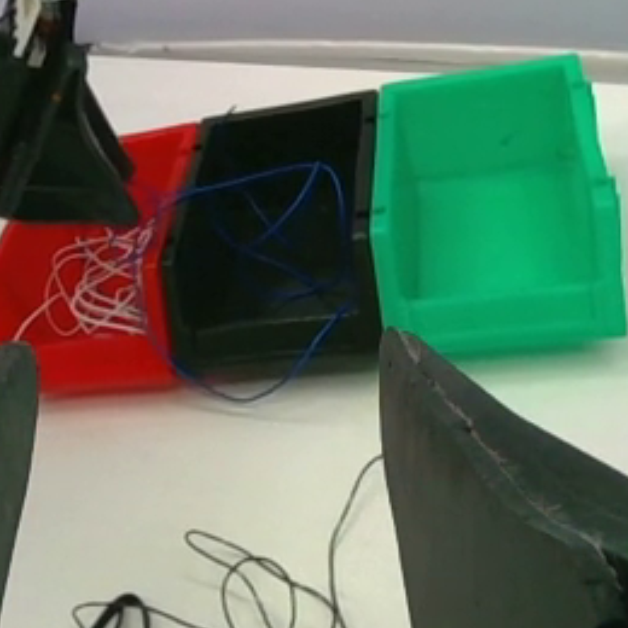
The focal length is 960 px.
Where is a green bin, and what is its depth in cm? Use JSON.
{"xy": [493, 228], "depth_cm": 58.1}
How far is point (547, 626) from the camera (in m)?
0.069
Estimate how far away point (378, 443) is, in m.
0.493
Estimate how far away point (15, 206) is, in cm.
46.9
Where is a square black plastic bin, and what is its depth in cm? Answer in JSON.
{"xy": [264, 283], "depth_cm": 60.7}
